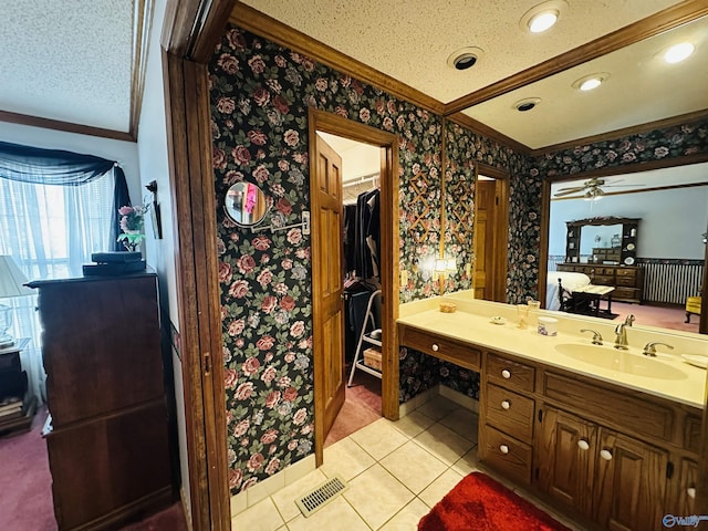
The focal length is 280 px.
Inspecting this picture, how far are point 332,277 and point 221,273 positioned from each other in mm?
939

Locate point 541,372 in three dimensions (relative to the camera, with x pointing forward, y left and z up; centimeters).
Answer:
(144, -96, -55)

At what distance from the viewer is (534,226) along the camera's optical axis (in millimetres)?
1929

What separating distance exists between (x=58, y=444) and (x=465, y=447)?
7.61 ft

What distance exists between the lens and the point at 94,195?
8.80 feet

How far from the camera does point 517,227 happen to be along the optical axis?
6.70ft

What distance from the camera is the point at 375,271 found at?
2.77 metres

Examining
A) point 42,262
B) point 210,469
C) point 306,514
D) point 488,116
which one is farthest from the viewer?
point 42,262

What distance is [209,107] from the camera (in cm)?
122

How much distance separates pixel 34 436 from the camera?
7.26ft

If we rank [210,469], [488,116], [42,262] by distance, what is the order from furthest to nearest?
[42,262] > [488,116] > [210,469]

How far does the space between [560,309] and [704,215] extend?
0.80 meters

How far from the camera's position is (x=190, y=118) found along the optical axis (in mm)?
1117

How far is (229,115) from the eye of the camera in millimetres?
1343

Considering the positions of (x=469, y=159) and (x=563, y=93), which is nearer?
(x=563, y=93)

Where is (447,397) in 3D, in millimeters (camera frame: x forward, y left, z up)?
(2545, -848, -1199)

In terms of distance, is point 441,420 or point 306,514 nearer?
point 306,514

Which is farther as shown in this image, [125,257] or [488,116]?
[488,116]

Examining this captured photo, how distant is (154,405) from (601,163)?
2.91m

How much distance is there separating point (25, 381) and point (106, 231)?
1.41 meters

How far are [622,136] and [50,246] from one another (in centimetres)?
437

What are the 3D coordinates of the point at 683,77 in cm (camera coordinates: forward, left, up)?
(133, -156, 89)

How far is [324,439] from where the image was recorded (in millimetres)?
2002
